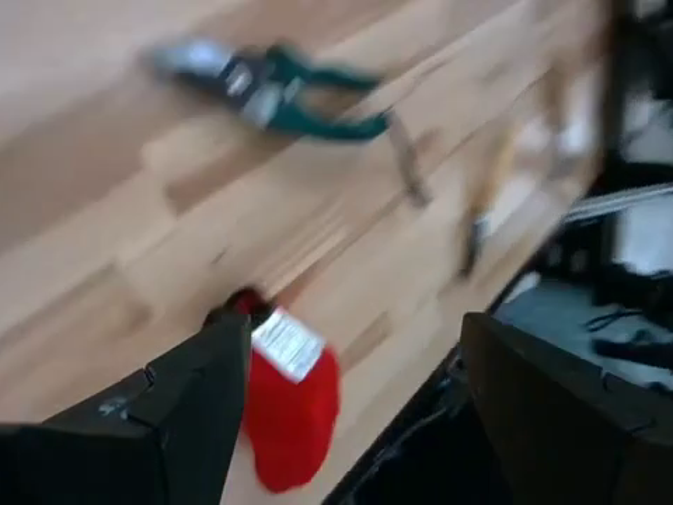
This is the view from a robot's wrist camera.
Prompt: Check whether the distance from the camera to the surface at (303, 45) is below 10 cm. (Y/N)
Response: N

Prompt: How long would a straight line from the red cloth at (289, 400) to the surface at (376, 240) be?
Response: The distance is about 16.0 cm.

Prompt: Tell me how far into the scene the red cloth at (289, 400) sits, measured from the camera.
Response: Approximately 27.9 cm.

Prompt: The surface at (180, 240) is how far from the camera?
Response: That's 25.6 cm.

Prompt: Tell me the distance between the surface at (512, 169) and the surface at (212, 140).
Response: Roughly 38.9 cm.

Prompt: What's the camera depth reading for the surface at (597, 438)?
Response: Approximately 6.2 cm.

